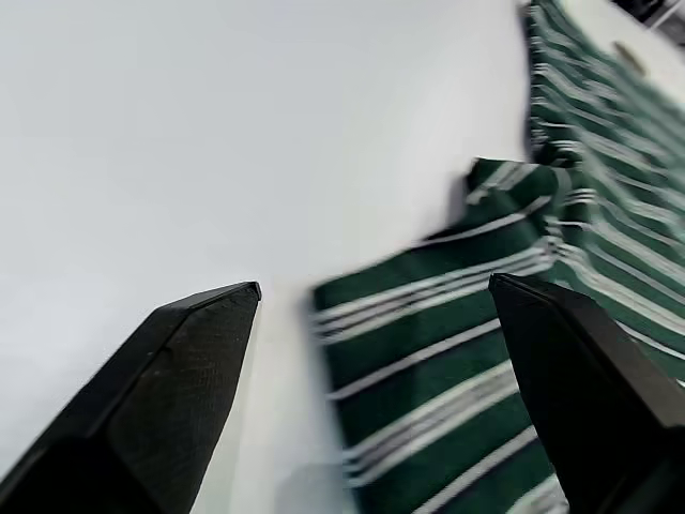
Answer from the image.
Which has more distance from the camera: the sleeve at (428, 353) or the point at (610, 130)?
the point at (610, 130)

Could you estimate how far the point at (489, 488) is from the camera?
about 0.107m

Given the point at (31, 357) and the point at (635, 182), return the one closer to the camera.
the point at (31, 357)

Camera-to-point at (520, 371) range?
about 0.081m

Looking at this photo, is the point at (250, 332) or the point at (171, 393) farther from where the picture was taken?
the point at (250, 332)

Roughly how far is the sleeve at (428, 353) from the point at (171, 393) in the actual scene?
about 0.083m

